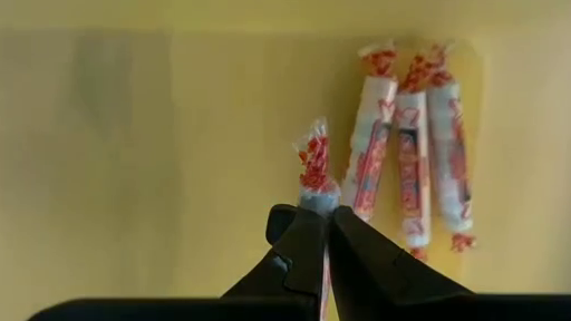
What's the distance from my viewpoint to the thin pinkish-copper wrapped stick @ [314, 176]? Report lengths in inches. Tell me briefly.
4.3 inches, roughly.
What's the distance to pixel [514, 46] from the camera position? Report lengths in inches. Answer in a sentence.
Its depth is about 5.9 inches.
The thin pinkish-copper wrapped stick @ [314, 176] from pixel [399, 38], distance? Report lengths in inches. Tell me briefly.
Close to 2.7 inches.
